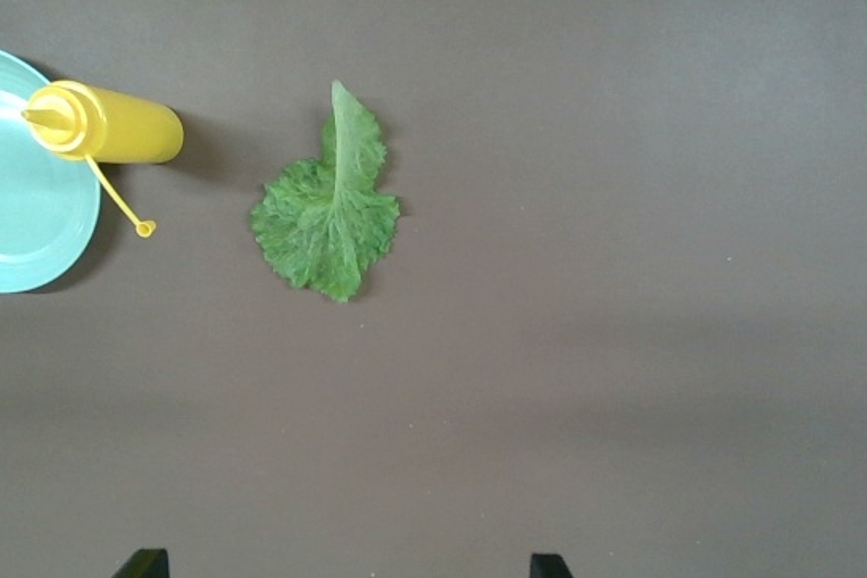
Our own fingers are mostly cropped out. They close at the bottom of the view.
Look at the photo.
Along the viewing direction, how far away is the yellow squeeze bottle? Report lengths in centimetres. About 36.9 centimeters.
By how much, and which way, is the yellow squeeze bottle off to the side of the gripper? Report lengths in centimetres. Left 17.6 centimeters.
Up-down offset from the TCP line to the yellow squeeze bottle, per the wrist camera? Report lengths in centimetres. Up 16.9 centimeters.
